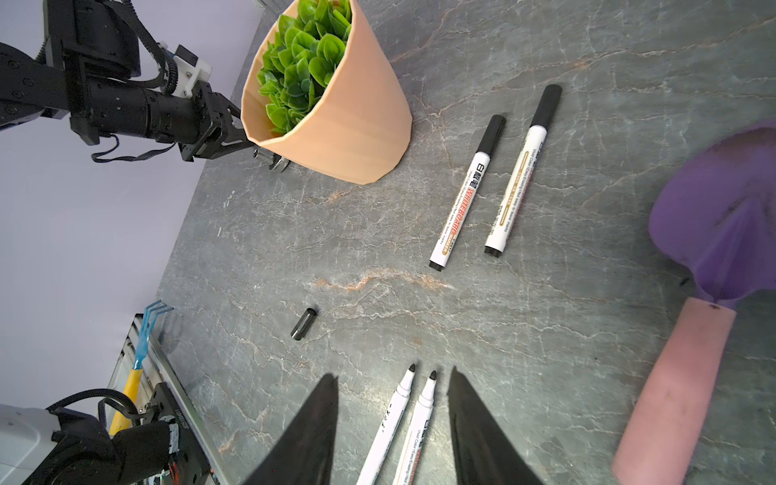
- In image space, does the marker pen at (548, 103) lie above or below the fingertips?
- above
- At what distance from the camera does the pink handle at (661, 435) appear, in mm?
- 137 millimetres
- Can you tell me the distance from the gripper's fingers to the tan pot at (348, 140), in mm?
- 180 millimetres
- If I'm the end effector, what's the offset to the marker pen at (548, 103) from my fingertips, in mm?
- right by 127 millimetres, up by 76 millimetres, forward by 174 millimetres
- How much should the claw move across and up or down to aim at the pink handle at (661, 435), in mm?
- right by 137 millimetres, down by 59 millimetres
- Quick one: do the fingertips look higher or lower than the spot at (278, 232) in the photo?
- lower
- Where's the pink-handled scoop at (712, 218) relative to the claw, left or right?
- right
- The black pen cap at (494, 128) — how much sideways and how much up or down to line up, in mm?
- right by 92 millimetres, up by 57 millimetres
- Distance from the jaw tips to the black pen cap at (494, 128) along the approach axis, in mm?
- 188 millimetres
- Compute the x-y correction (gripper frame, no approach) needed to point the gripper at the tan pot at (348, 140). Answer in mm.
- left by 33 millimetres, up by 51 millimetres
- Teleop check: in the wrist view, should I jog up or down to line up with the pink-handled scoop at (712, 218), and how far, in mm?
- up by 29 millimetres
